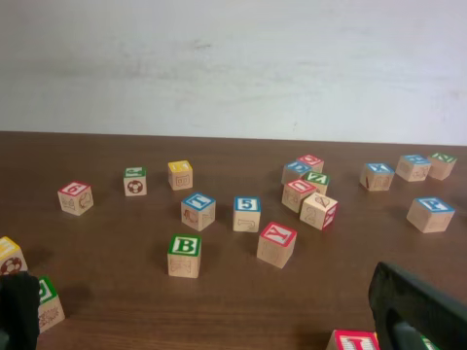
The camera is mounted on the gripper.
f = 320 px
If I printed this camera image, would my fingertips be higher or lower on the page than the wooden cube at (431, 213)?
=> The fingertips are lower in the camera image.
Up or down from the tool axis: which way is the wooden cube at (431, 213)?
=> You'd move down.
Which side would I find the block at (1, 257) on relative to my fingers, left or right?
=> Confirmed: left.
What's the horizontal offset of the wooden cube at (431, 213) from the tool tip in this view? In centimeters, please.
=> Approximately 27.5 centimeters to the right.
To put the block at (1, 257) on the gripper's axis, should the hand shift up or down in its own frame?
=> It's down in the gripper's frame.
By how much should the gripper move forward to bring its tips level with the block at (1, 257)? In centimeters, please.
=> 16.3 centimeters along the approach axis.
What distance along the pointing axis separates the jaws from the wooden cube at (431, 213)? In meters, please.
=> Around 0.237 meters forward.
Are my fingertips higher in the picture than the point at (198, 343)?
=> Yes.
